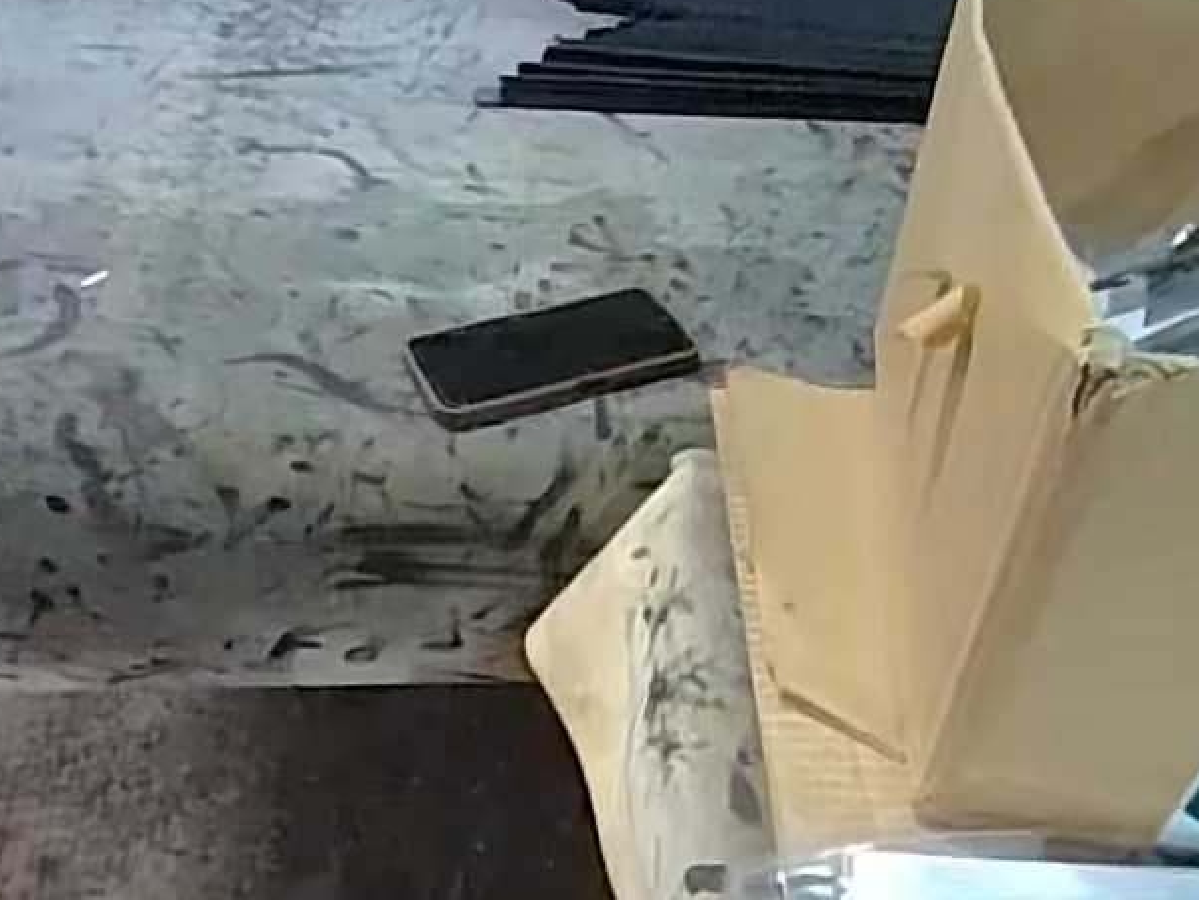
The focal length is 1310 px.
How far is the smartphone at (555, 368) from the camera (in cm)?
77.0
